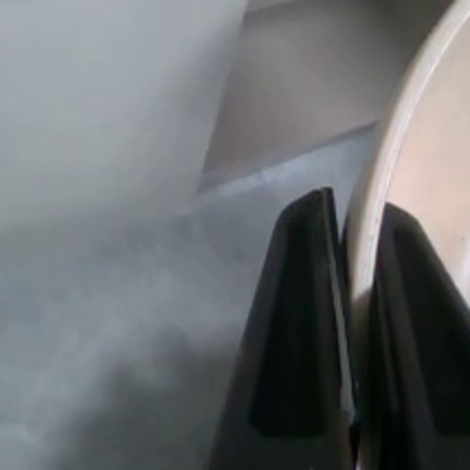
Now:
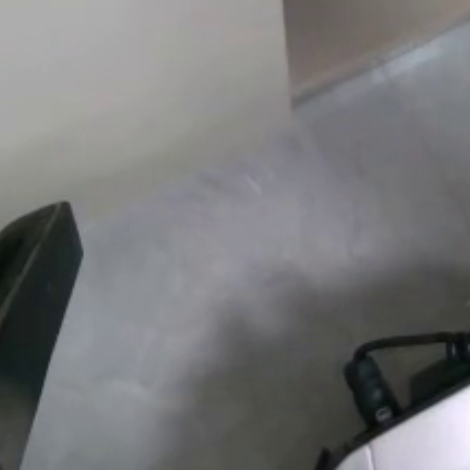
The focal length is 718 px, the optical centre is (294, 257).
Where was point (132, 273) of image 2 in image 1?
[30, 326]
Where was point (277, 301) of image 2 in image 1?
[161, 360]
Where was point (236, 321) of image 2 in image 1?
[124, 374]
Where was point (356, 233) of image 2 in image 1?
[232, 306]
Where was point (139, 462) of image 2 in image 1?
out of view
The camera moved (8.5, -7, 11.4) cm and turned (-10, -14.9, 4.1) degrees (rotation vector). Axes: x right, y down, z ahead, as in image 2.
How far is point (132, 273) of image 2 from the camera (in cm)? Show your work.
Match in image 1: (30, 326)
Lens distortion: small
Corrected for the turn = (30, 326) rotated by (10, 14.9, -4.1) degrees = (229, 211)
Shift in x = 229 - 132 = 97 px
Pixels from centre = 229 - 294 = -65 px
Depth = (focal length · move right - pixels from centre · move ahead) / shift = (718 · 8.5 - (-65) · 11.4) / 97 = (6103 - (-741)) / 97 = 6844 / 97 = 70.6 cm
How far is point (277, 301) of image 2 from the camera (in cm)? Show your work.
Match in image 1: (161, 360)
Lens distortion: small
Corrected for the turn = (161, 360) rotated by (10, 14.9, -4.1) degrees = (353, 235)
Shift in x = 353 - 277 = 76 px
Pixels from centre = 353 - 294 = 59 px
Depth = (focal length · move right - pixels from centre · move ahead) / shift = (718 · 8.5 - 59 · 11.4) / 76 = (6103 - 672.6) / 76 = 5430.4 / 76 = 71.5 cm
